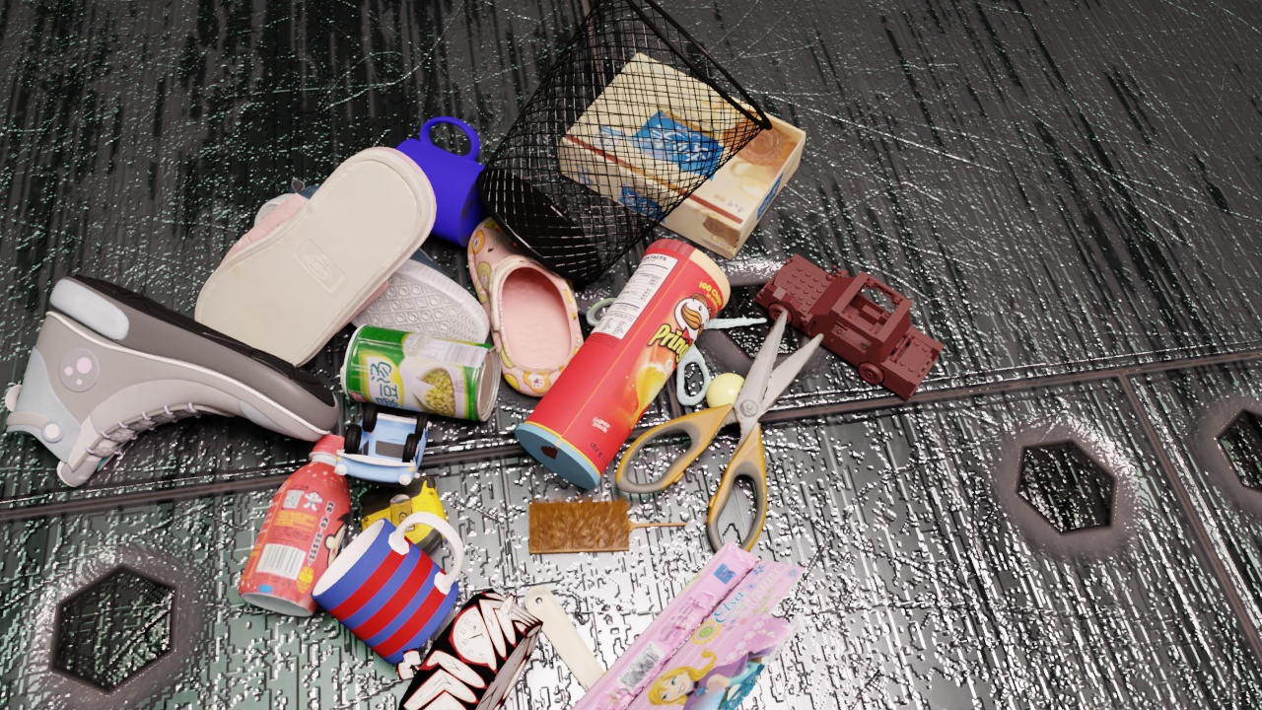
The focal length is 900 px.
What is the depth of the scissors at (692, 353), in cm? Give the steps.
Edges: (597, 301), (764, 323)
Actual size across the line of sight ≈ 15.9 cm
Size in the image = √((764 − 597)² + (323 − 301)²) = 168 px
Distance from the camera = focal length × actual size ÷ size in the image = 900 × 15.9 ÷ 168 = 85.2 cm
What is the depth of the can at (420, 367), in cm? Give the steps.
Edges: (343, 359), (499, 385)
Actual size across the line of sight ≈ 13.5 cm
Size in the image = √((499 − 343)² + (385 − 359)²) = 158 px
Distance from the camera = focal length × actual size ÷ size in the image = 900 × 13.5 ÷ 158 = 76.9 cm
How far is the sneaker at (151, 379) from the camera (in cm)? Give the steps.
Edges: (50, 295), (336, 427)
Actual size across the line of sight ≈ 25.3 cm
Size in the image = √((336 − 50)² + (427 − 295)²) = 315 px
Distance from the camera = focal length × actual size ÷ size in the image = 900 × 25.3 ÷ 315 = 72.3 cm
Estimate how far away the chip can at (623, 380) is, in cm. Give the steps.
Edges: (703, 252), (549, 468)
Actual size across the line of sight ≈ 22.8 cm
Size in the image = √((703 − 549)² + (468 − 252)²) = 265 px
Distance from the camera = focal length × actual size ÷ size in the image = 900 × 22.8 ÷ 265 = 77.4 cm
